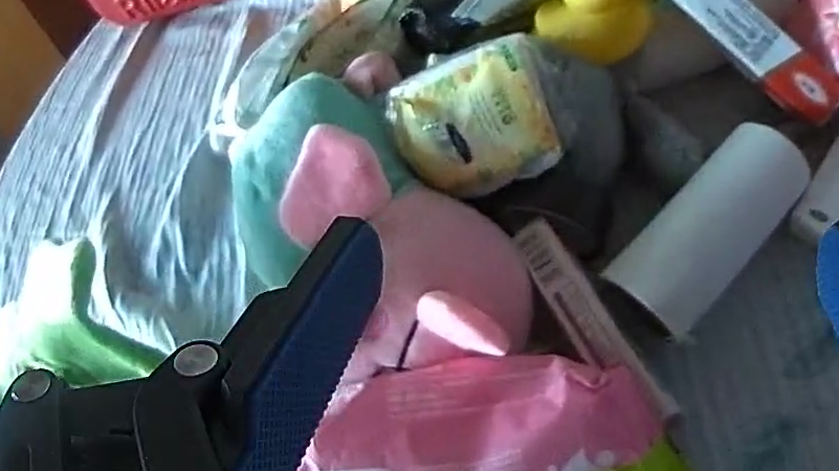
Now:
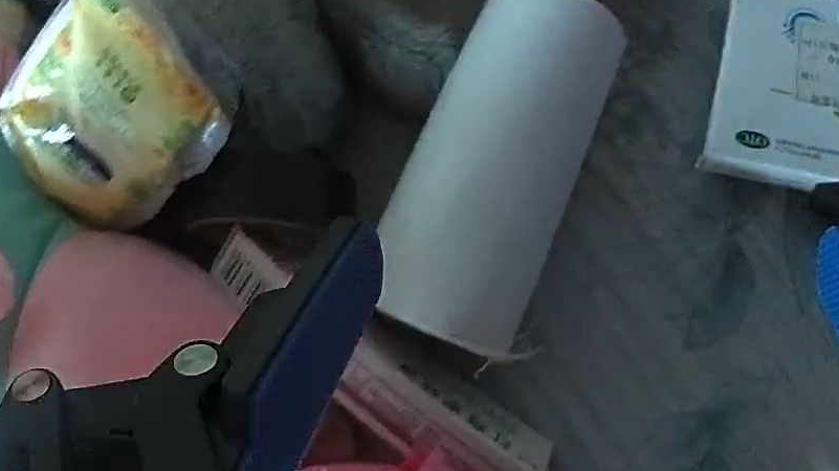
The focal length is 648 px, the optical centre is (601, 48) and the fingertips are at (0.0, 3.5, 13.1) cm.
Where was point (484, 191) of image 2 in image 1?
[702, 239]
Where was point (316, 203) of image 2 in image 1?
[590, 217]
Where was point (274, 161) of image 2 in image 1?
[574, 185]
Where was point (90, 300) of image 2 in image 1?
[430, 229]
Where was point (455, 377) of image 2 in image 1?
[639, 346]
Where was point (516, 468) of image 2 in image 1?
[662, 402]
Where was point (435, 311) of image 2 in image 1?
[654, 293]
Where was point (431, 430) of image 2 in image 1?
[621, 363]
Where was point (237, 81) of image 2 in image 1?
[572, 132]
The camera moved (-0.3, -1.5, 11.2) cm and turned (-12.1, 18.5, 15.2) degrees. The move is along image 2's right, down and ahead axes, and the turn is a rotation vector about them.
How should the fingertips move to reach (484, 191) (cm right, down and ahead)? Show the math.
In image 1: (702, 239)
Lens distortion: small
Corrected for the turn = (702, 239) rotated by (12.1, -18.5, -15.2) degrees = (520, 92)
Shift in y = 92 - 191 = -99 px
Pixels from centre = 92 - 48 = 44 px
Depth = (focal length × move down - pixels from centre × move ahead) / shift = (648 × (-1.5) - 44 × 11.2) / (-99) = (-972 - 492.8) / (-99) = -1464.8 / (-99) = 14.8 cm
Right of the camera = (x - centre x) × depth / focal length = (484 - 601) × 14.8 / 648 = -2.7 cm
Down from the camera = (y - centre y) × depth / focal length = (191 - 48) × 14.8 / 648 = 3.3 cm
Offset = (right, down, depth) - fingertips = (-2.7, 3.3, 14.8) - (0.0, 3.5, 13.1) = (-2.7, -0.2, 1.7) cm
Between the fingers? no
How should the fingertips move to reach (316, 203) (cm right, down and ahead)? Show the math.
In image 1: (590, 217)
Lens distortion: significant, but it mostly cancels in the depth
Corrected for the turn = (590, 217) rotated by (12.1, -18.5, -15.2) degrees = (406, 107)
Shift in y = 107 - 203 = -96 px
Pixels from centre = 107 - 48 = 59 px
Depth = (focal length × move down - pixels from centre × move ahead) / shift = (648 × (-1.5) - 59 × 11.2) / (-96) = (-972 - 660.8) / (-96) = -1632.8 / (-96) = 17.0 cm
Right of the camera ≈ -8.2 cm
Down from the camera ≈ 4.5 cm
Offset = (right, down, depth) - fingertips = (-8.2, 4.5, 17.0) - (0.0, 3.5, 13.1) = (-8.2, 1.0, 3.9) cm
Between the fingers? no
